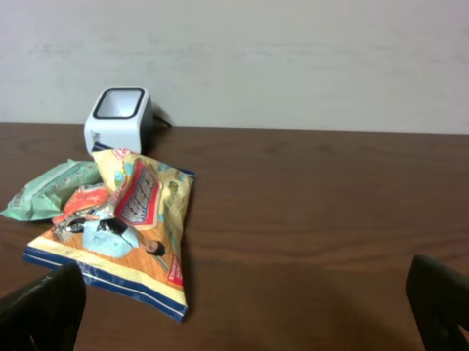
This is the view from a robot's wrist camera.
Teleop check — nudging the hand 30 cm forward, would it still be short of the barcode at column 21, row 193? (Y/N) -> N
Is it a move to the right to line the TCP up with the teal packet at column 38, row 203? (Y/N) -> N
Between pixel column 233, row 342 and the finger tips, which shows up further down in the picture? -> pixel column 233, row 342
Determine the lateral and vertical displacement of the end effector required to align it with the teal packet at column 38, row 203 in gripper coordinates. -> left 225 mm / down 103 mm
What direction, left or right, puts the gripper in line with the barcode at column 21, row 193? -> left
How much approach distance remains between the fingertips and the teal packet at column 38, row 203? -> 230 mm
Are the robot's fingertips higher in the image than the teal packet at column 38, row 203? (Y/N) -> N
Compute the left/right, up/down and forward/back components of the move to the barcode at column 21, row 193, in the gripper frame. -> left 253 mm / down 98 mm / forward 245 mm
